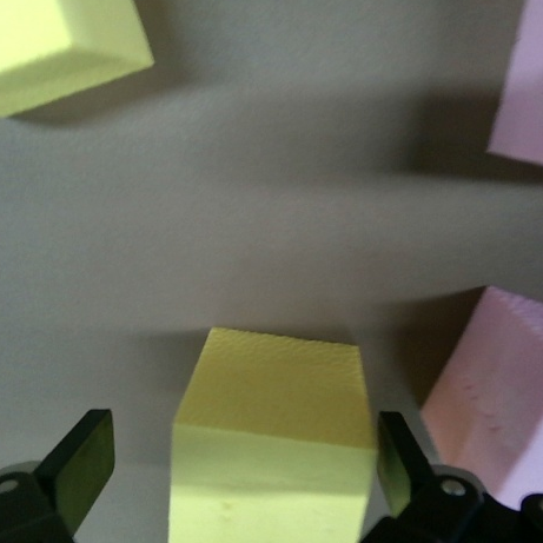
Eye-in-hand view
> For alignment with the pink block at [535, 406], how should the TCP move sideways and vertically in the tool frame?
8.6 centimetres to the right, 2.5 centimetres up.
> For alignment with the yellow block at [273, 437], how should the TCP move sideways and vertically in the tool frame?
1.0 centimetres to the right, 1.5 centimetres up.
